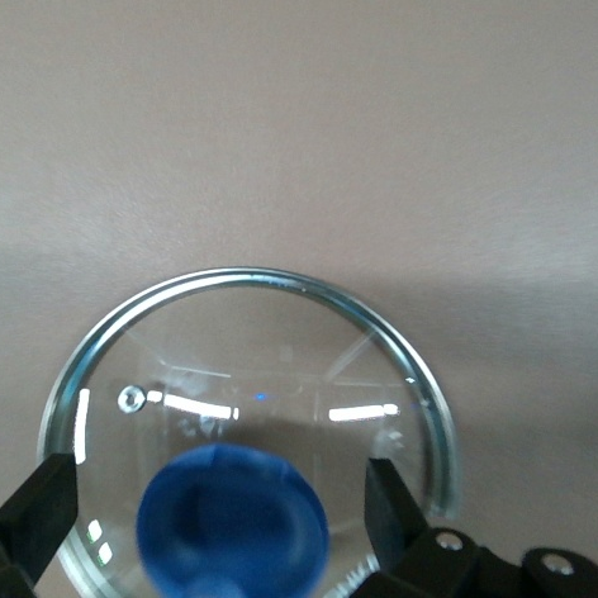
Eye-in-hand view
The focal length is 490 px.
[INFO] fingertip-to-blue knob near (x=232, y=522) distance: 1.3 centimeters
